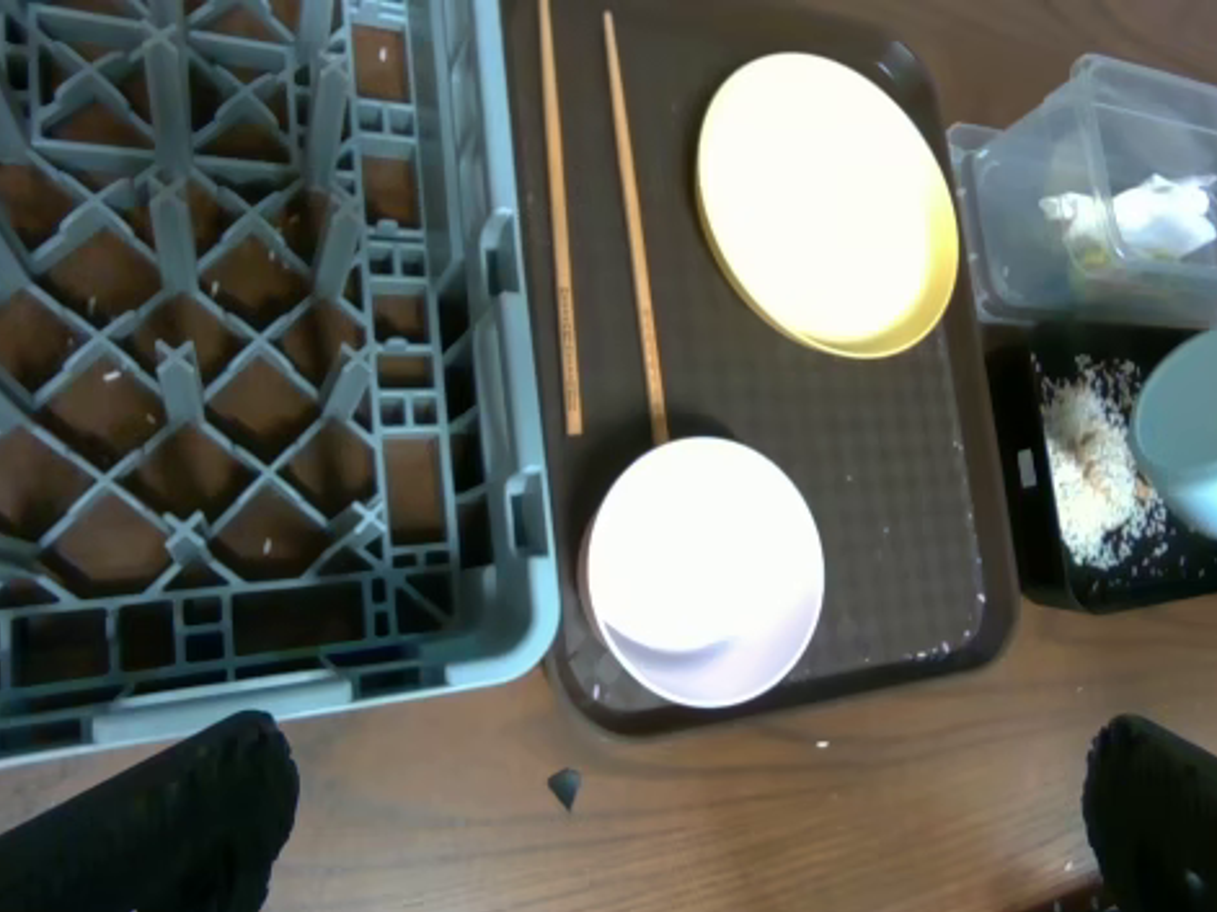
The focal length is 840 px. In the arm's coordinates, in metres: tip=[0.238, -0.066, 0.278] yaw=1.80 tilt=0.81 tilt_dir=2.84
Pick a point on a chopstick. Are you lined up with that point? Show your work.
Chopstick: at (616, 91)
Spot straight below the gripper: (385, 692)
Gap right in the picture: about 0.107 m
Gap up in the picture: about 0.306 m
Picture right, in the arm's axes = (cos(yaw), sin(yaw)) = (cos(1.80), sin(1.80)) = (-0.227, 0.974)
Picture up, in the arm's axes = (-sin(yaw), cos(yaw)) = (-0.974, -0.227)
Move = gap right * picture right + gap up * picture up = 0.107 * (-0.227, 0.974) + 0.306 * (-0.974, -0.227) = (-0.322, 0.035) m
Target = tip + move = (0.238, -0.066) + (-0.322, 0.035) = (-0.084, -0.031) m
Length of the move = sqrt((-0.322)^2 + 0.035^2) = 0.324 m
Lined up (within 0.02 m)? 0.324 >= 0.02, so no
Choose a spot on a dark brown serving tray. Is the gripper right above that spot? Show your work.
Dark brown serving tray: at (874, 427)
Spot straight below the gripper: (385, 692)
Gap right in the picture: about 0.280 m
Gap up in the picture: about 0.143 m
Picture right, in the arm's axes = (cos(yaw), sin(yaw)) = (cos(1.80), sin(1.80)) = (-0.227, 0.974)
Picture up, in the arm's axes = (-sin(yaw), cos(yaw)) = (-0.974, -0.227)
Move = gap right * picture right + gap up * picture up = 0.280 * (-0.227, 0.974) + 0.143 * (-0.974, -0.227) = (-0.203, 0.240) m
Target = tip + move = (0.238, -0.066) + (-0.203, 0.240) = (0.035, 0.174) m
Length of the move = sqrt((-0.203)^2 + 0.240^2) = 0.314 m
Lined up (within 0.02 m)? 0.314 >= 0.02, so no
